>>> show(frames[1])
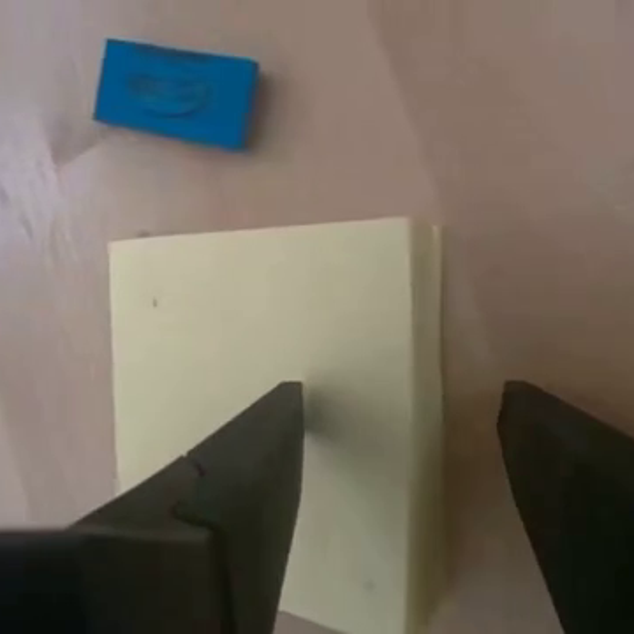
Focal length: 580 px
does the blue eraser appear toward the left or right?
Left
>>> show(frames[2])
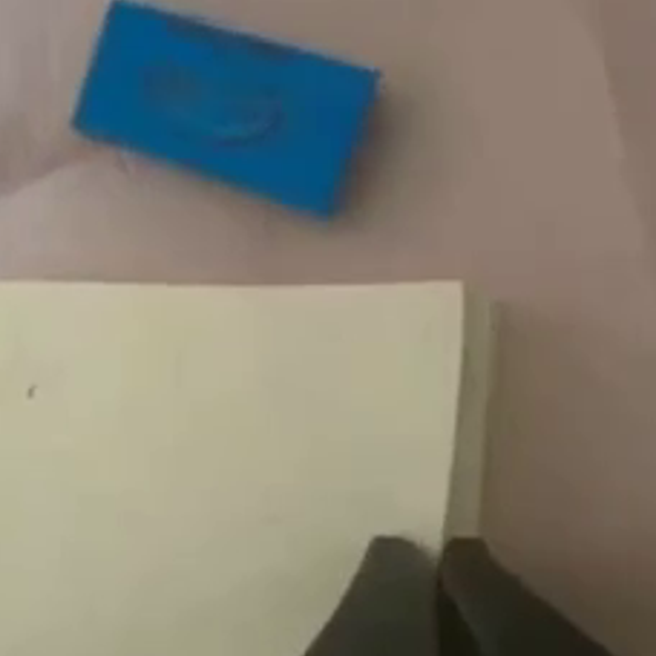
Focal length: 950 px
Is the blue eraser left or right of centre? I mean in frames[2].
Left
